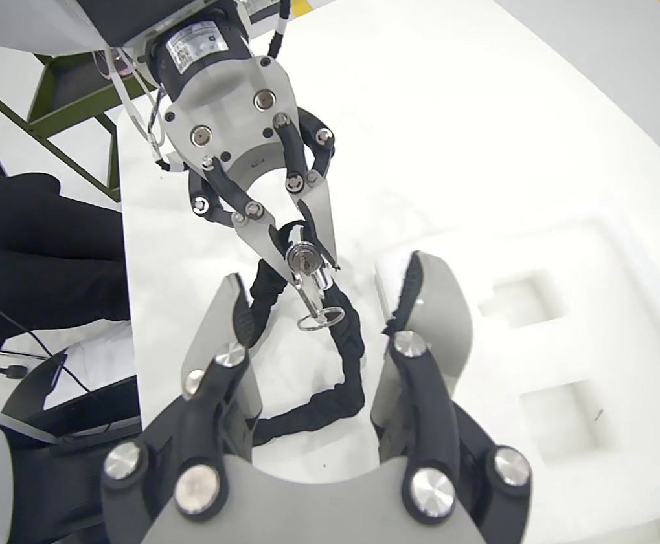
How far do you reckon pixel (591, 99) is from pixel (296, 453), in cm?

The distance is about 48.6 cm.

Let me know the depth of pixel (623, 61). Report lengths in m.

Approximately 1.146 m.

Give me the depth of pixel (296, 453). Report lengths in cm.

Pixel (296, 453) sits about 27.2 cm away.

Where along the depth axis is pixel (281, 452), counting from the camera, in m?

Pixel (281, 452) sits about 0.275 m away.

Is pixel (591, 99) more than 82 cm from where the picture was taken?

no

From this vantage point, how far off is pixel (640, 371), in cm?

Somewhere near 21.2 cm.

